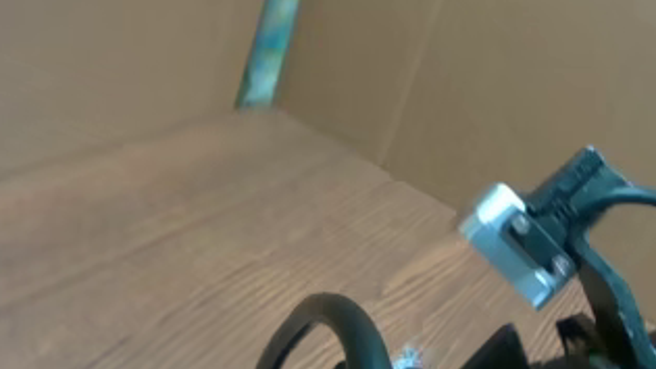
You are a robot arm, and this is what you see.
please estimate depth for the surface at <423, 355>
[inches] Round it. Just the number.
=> 27
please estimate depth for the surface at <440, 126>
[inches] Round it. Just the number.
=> 37
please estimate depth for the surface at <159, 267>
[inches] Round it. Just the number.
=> 27
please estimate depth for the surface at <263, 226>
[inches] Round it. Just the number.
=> 32
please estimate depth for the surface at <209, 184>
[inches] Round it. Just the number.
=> 33
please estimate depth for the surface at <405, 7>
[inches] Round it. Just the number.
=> 36
